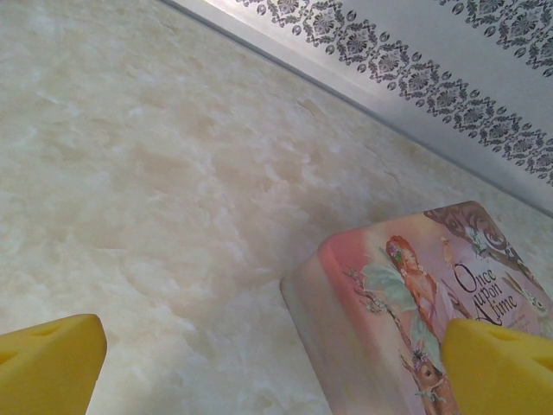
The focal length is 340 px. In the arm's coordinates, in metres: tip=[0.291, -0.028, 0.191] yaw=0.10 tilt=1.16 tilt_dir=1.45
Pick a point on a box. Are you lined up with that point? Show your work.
Box: at (415, 303)
Going straight down, the gripper lands at: (150, 409)
Gap right in the image ≈ 0.164 m
Gap up in the image ≈ 0.071 m
Image right, in the arm's axes = (cos(yaw), sin(yaw)) = (cos(0.10), sin(0.10)) = (0.995, 0.100)
Image up, in the arm's axes = (-sin(yaw), cos(yaw)) = (-0.100, 0.995)
Move = gap right × image right + gap up × image up = 0.164 × (0.995, 0.100) + 0.071 × (-0.100, 0.995) = (0.156, 0.087) m
New position = tip + move = (0.291, -0.028) + (0.156, 0.087) = (0.447, 0.059) m
Distance to move = √(0.156² + 0.087²) = 0.179 m
Lined up (within 0.02 m)? 0.179 ≥ 0.02, so no
